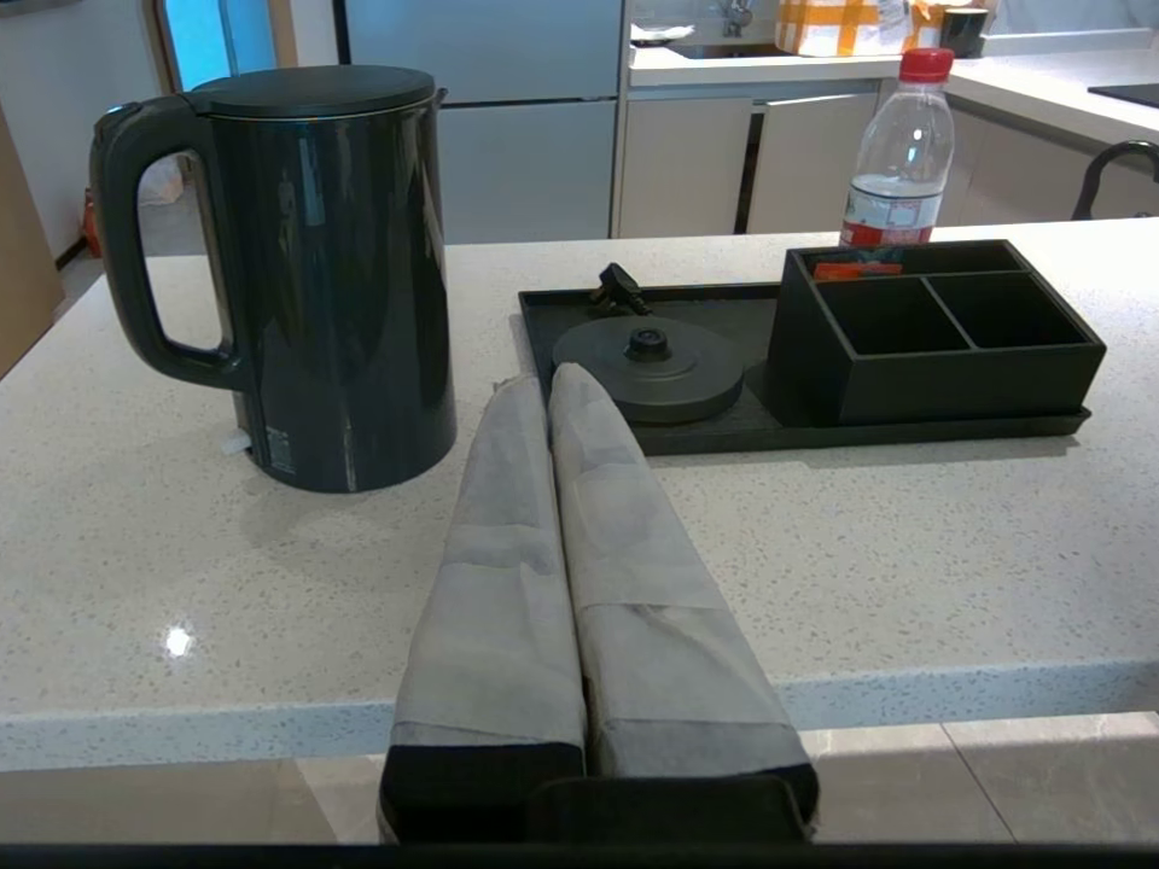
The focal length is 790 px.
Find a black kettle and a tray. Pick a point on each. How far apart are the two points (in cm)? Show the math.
Black kettle: at (308, 136), depth ≈ 38.5 cm
Tray: at (769, 424), depth ≈ 55.0 cm
Gap in the image plane ≈ 31.5 cm
Depth gap = 55.0 − 38.5 = 16.5 cm
Straight-line distance = √(gap in the image plane² + depth gap²) = √(31.5² + 16.5²) = 35.6 cm
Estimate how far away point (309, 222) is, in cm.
40.8
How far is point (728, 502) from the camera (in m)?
0.487
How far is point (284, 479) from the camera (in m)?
0.503
